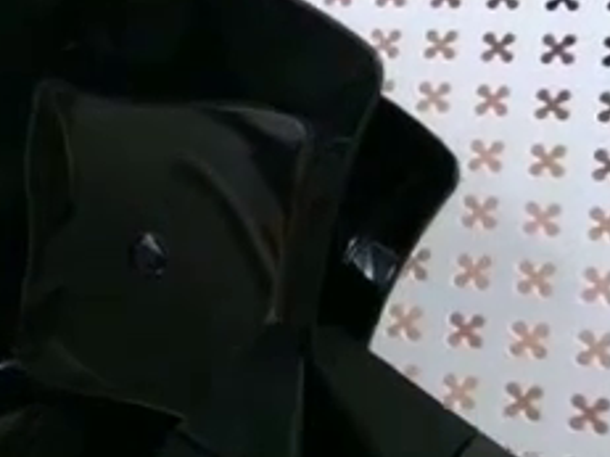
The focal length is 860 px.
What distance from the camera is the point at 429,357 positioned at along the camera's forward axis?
163 mm

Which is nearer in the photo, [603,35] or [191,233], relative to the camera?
[191,233]

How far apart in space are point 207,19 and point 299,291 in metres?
0.042

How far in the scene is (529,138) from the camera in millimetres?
168

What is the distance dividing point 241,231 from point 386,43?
0.070m

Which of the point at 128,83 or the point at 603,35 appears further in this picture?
the point at 603,35

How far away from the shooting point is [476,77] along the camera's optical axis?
6.80 inches

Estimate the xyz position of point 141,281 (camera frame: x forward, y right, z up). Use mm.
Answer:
(132, -26, -8)

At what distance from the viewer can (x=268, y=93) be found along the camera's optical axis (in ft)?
0.417

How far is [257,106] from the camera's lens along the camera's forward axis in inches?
5.01

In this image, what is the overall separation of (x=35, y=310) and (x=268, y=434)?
0.075 metres

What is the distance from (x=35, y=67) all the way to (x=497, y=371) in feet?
0.318

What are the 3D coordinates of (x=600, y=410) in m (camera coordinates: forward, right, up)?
(0.154, 0.051, -0.032)

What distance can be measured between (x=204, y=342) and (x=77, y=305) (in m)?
0.023

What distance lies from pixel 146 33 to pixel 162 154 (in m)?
0.019

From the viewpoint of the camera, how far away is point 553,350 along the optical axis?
158 millimetres

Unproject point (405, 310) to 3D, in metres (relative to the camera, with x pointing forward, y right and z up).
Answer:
(0.166, 0.019, -0.015)

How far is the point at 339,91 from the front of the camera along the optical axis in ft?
0.406

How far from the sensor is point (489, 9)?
6.89 inches

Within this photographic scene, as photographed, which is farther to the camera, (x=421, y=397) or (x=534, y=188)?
(x=534, y=188)

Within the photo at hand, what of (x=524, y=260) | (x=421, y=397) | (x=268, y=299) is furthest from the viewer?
(x=524, y=260)

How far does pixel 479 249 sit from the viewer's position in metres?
0.165

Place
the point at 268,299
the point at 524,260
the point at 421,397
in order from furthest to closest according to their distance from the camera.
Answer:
the point at 524,260 > the point at 268,299 > the point at 421,397
